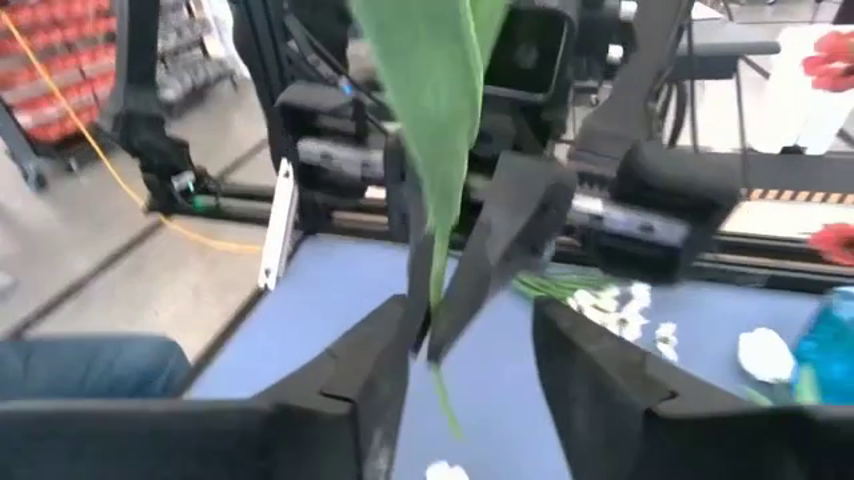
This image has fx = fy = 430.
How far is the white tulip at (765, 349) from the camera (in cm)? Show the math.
Real size ~ 4.6 cm
Edge pixels: (765, 328), (765, 382)
Size in pixels = 382 - 328 = 54 px
Distance from the camera = focal length * real size / size in pixels = 430 * 4.6 / 54 = 36.6 cm
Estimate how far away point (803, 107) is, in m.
2.264
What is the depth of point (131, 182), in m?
2.444
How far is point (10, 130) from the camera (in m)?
2.286
